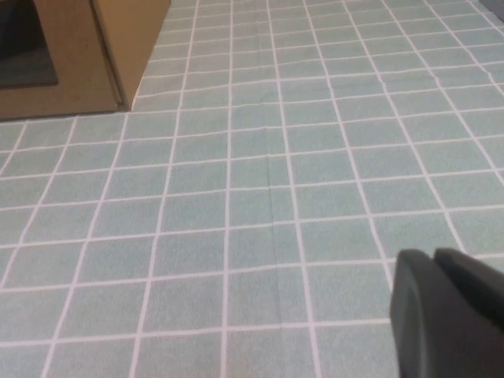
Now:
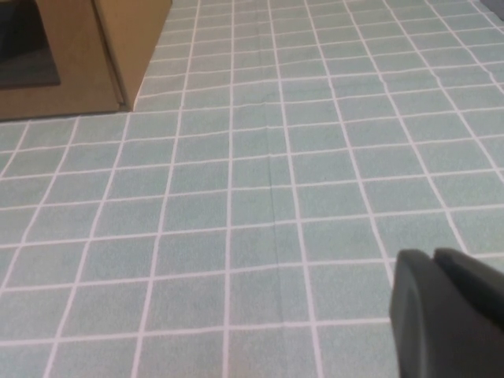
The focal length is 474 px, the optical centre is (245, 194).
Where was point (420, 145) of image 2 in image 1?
[419, 145]
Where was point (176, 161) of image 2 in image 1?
[174, 161]
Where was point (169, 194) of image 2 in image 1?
[167, 194]
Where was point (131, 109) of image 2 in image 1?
[129, 109]
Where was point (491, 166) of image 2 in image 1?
[489, 166]
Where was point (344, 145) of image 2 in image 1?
[343, 145]
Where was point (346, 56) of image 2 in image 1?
[344, 56]
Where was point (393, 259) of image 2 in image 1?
[392, 259]
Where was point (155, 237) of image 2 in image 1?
[153, 237]
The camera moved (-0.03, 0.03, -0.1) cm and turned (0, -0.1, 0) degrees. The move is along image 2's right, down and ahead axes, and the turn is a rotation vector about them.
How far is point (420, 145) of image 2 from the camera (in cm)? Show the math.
Same point in image 1: (419, 145)
Lens distortion: small
Without the rotation = (419, 145) rotated by (0, 0.1, 0) degrees = (420, 145)
Disparity in x = 420 − 420 = 0 px, too small to triangulate
Estimated depth ≈ 38.0 cm
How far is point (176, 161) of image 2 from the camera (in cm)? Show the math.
Same point in image 1: (174, 161)
Lens distortion: small
Without the rotation = (174, 161) rotated by (0, 0.1, 0) degrees = (175, 161)
Disparity in x = 175 − 176 = -1 px, too small to triangulate
Estimated depth ≈ 39.4 cm
